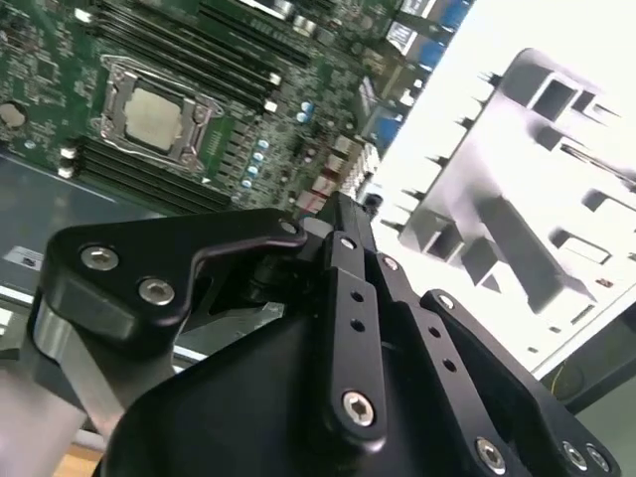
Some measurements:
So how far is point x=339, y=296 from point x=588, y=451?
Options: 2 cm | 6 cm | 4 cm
6 cm
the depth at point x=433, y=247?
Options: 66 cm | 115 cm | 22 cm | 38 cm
38 cm
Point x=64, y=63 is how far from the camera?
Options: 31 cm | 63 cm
31 cm
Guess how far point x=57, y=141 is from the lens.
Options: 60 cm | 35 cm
35 cm
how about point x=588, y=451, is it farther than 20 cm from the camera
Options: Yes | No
No
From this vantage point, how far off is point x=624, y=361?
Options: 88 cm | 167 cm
167 cm
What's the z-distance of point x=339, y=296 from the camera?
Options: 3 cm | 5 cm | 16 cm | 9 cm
9 cm
